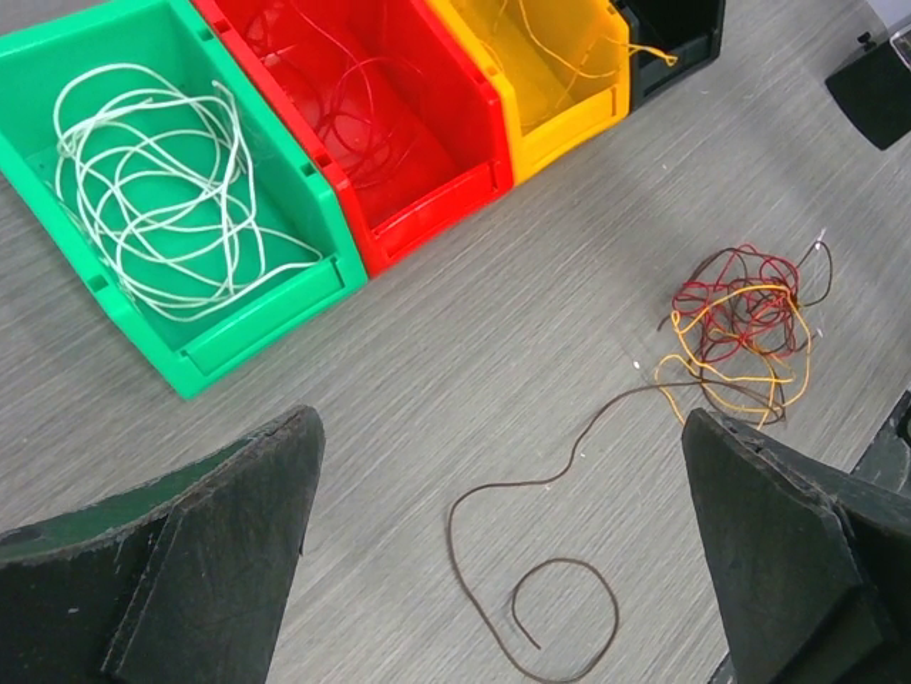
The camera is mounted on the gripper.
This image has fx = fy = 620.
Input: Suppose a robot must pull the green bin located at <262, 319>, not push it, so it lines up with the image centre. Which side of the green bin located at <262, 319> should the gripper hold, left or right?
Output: right
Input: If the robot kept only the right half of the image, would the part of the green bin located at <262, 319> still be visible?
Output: no
